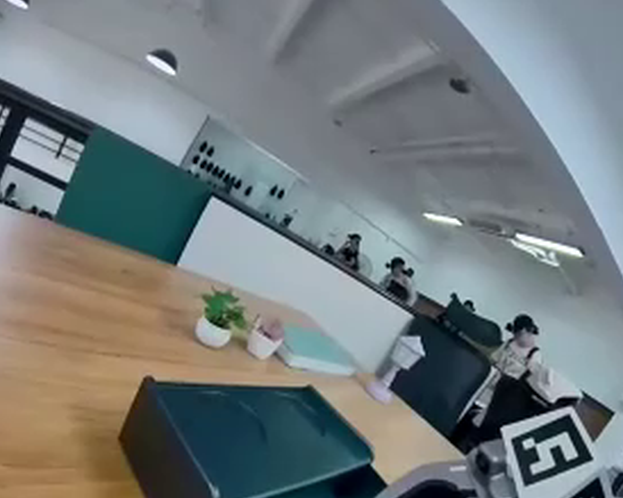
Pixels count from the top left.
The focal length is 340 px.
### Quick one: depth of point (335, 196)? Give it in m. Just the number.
6.34

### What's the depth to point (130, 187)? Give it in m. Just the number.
1.08

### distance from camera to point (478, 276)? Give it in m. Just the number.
5.52

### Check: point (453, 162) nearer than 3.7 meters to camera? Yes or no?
No

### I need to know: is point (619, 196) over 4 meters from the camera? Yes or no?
No

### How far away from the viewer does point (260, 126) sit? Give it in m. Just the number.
5.73

